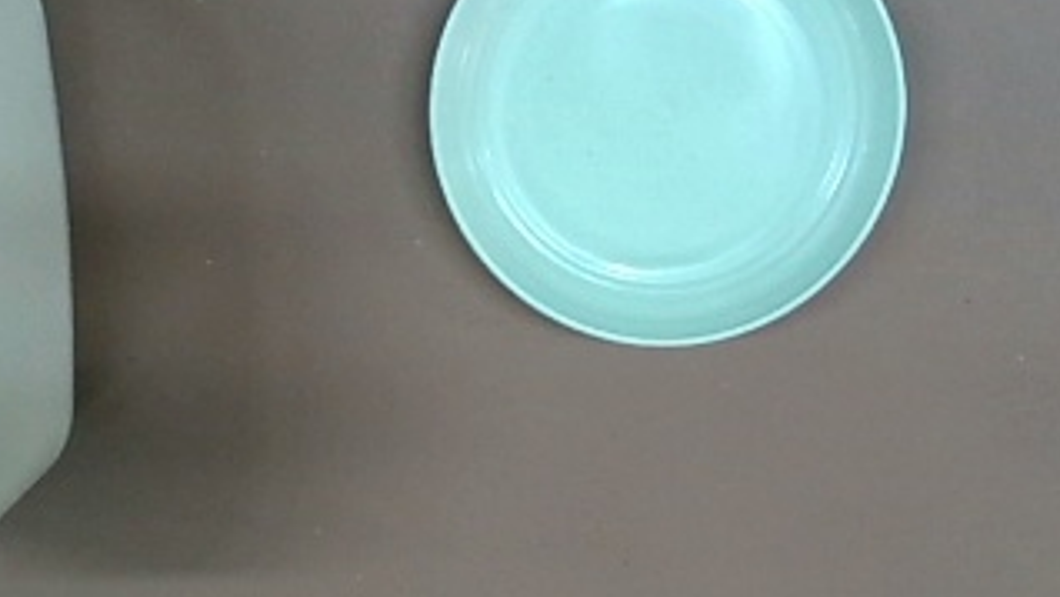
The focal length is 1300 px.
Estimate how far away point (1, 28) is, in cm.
48.9
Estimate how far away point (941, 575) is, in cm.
60.4
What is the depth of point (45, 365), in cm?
51.9
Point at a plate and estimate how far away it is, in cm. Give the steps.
Pixel: (668, 105)
Endpoints: (431, 108), (905, 108)
Span in the image = 905 - 431 = 474 px
Real span ~ 19.9 cm
Distance = focal length * real span / span in the image = 1300 * 19.9 / 474 = 54.6 cm
